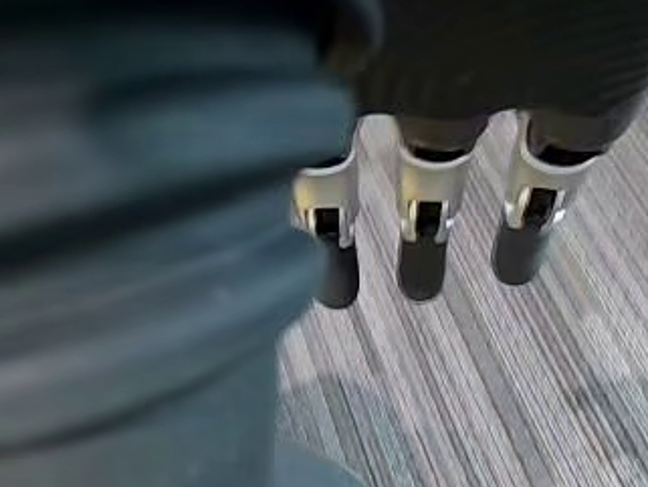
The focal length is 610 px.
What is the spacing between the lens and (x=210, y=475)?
6.3 cm

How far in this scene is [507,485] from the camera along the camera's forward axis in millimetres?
542

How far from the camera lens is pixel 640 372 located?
1.721ft

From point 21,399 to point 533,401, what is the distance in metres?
0.575

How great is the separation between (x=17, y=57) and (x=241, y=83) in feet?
0.056

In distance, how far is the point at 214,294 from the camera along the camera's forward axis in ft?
0.192

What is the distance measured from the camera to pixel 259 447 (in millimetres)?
69

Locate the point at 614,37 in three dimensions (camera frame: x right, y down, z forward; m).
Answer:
(0.034, -0.024, 0.073)

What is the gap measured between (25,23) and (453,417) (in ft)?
1.965

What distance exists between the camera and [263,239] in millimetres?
63

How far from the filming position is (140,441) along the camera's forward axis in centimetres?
5.8

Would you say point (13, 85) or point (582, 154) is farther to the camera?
point (582, 154)

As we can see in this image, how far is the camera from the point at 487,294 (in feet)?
2.066

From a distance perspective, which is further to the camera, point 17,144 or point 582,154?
point 582,154

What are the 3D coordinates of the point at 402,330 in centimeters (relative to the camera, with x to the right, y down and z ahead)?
(8.7, 9.7, 66.2)

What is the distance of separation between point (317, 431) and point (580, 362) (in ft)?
0.960

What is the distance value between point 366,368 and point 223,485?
614 mm

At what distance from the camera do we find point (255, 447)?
6.8 centimetres

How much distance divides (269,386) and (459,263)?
24.06 inches

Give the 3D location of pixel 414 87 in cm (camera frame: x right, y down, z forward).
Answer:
(1.2, -2.0, 8.2)

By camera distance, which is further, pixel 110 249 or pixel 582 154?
pixel 582 154
